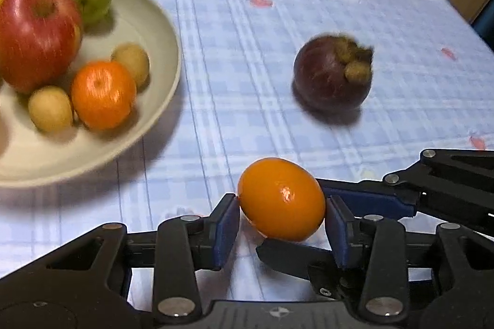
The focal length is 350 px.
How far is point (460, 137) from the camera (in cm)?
32.0
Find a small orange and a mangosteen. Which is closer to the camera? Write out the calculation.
Small orange: pixel (282, 199), depth ≈ 14.2 cm
Mangosteen: pixel (332, 74), depth ≈ 23.6 cm
Comparison: 14.2 < 23.6
Closer to the camera: small orange
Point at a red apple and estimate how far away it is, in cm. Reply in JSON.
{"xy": [37, 34], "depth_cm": 15.2}
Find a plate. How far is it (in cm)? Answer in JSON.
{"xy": [130, 126], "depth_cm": 19.2}
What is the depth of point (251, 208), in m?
0.147
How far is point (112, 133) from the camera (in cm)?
18.8
